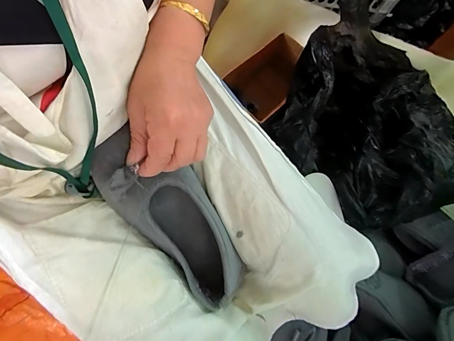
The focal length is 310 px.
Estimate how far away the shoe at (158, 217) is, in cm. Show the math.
Opposite edges: (104, 142), (238, 288)
Real span parallel to the image plane ≈ 22.1 cm
Apparent span = √((238 - 104)² + (288 - 142)²) = 198 px
Distance = focal length · real span / apparent span = 310 · 22.1 / 198 = 34.6 cm
